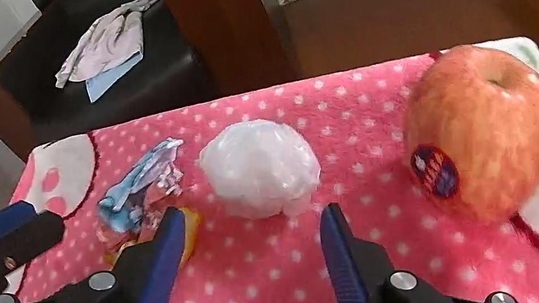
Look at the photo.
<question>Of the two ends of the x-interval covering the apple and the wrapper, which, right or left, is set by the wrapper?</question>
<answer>Left.</answer>
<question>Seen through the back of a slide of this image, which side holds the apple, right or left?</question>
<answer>Left.</answer>
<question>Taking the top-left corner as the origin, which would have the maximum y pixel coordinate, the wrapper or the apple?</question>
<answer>The wrapper.</answer>
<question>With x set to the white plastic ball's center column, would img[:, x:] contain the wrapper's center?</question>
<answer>No.</answer>
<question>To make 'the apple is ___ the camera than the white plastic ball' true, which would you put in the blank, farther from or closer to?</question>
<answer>Closer to.</answer>
